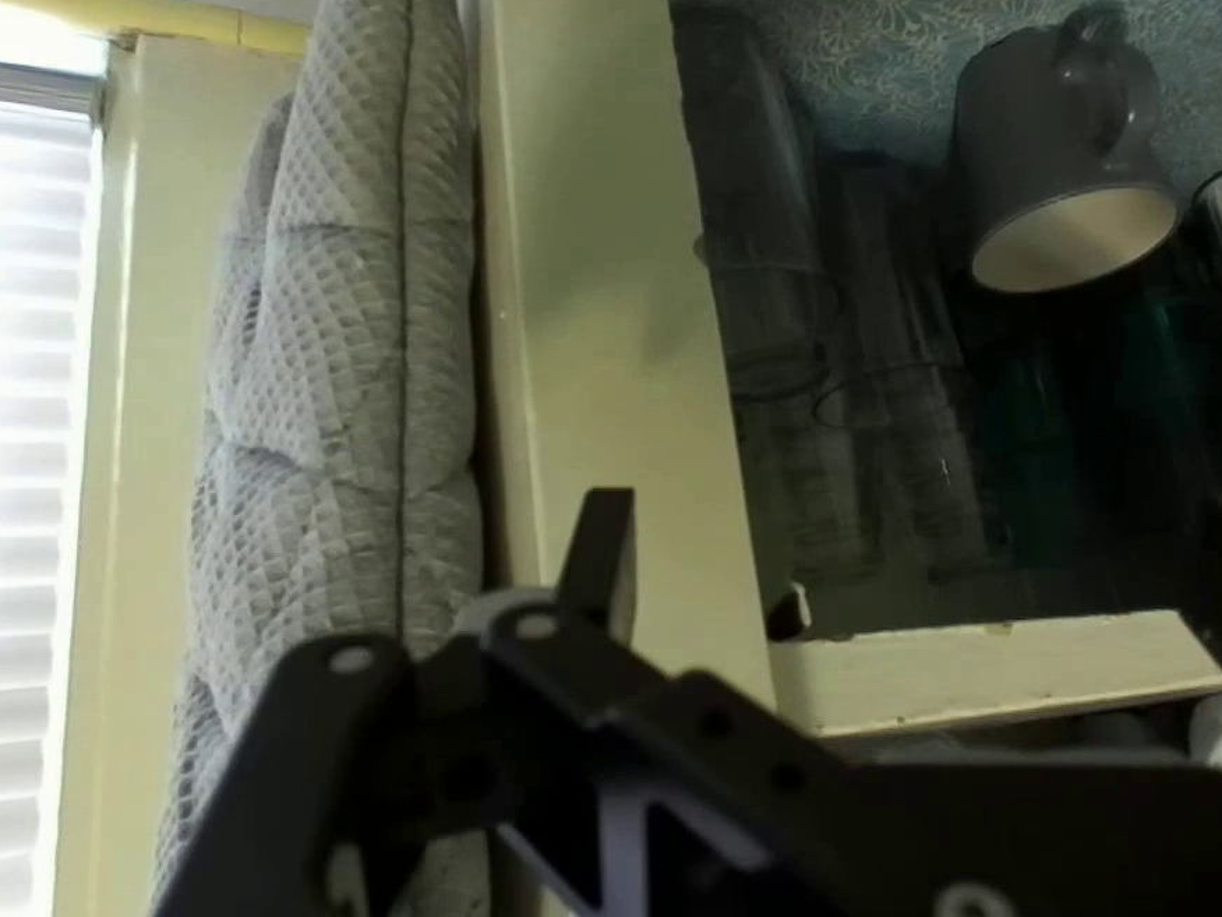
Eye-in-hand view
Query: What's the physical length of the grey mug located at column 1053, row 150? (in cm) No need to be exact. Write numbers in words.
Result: thirteen centimetres
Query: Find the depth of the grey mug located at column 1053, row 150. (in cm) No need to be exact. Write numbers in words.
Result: forty-seven centimetres
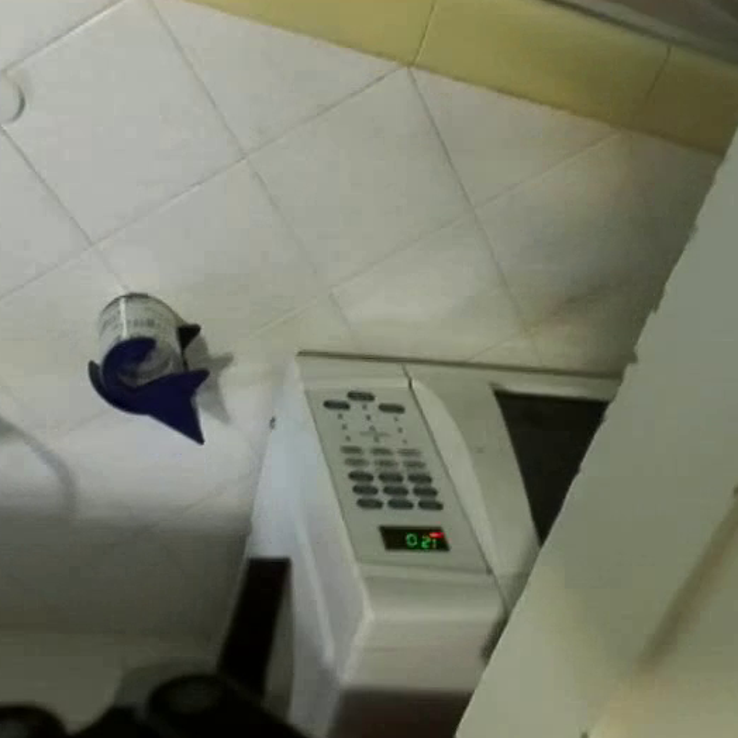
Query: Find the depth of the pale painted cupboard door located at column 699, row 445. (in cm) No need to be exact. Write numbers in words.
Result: thirty-one centimetres
